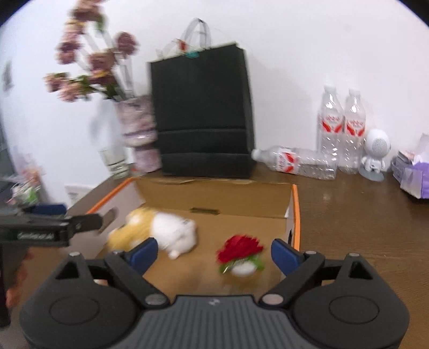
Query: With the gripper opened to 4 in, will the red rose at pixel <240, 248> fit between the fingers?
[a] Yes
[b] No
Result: [a] Yes
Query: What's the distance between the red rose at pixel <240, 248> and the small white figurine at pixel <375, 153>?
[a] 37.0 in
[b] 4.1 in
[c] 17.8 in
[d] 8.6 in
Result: [c] 17.8 in
